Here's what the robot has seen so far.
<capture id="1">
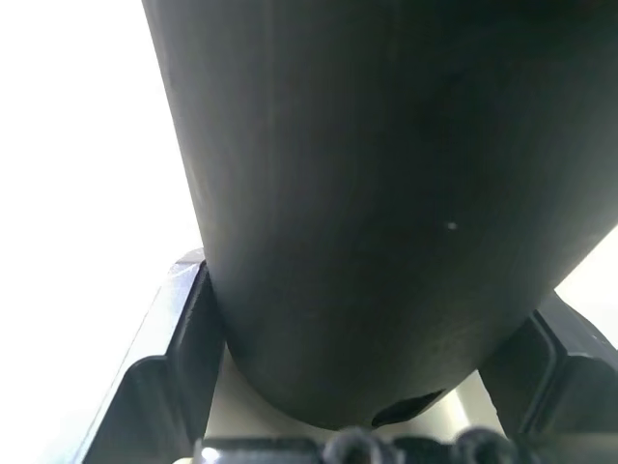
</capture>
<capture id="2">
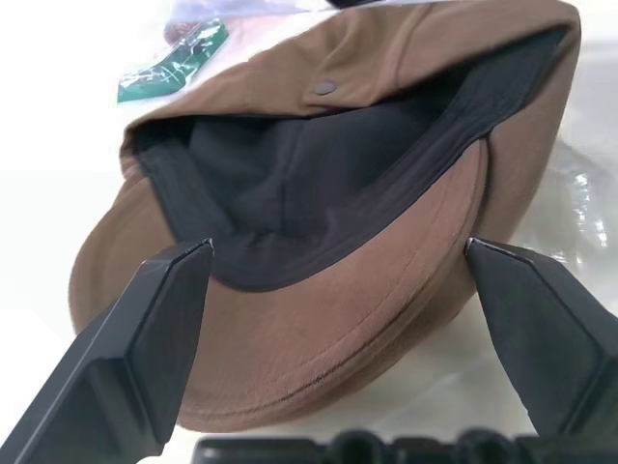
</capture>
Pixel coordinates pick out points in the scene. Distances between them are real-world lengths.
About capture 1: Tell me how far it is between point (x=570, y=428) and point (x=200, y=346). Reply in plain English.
Point (x=200, y=346) lies at a distance from point (x=570, y=428) of about 2.5 inches.
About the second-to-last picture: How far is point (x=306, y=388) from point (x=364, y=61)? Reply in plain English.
Point (x=306, y=388) and point (x=364, y=61) sit about 2.2 inches from each other.
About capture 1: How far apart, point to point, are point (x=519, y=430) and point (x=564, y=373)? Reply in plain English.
The real-world distance between point (x=519, y=430) and point (x=564, y=373) is approximately 0.6 inches.
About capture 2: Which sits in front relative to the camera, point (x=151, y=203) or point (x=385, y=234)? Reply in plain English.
Of point (x=385, y=234) and point (x=151, y=203), the one nearer the lens is point (x=385, y=234).
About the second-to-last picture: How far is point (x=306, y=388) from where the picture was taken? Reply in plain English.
Seen from the camera, point (x=306, y=388) lies at a depth of 2.7 inches.
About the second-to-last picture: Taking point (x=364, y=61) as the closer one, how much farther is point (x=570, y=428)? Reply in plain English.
Point (x=570, y=428) is more remote from the camera than point (x=364, y=61) by 0.9 inches.
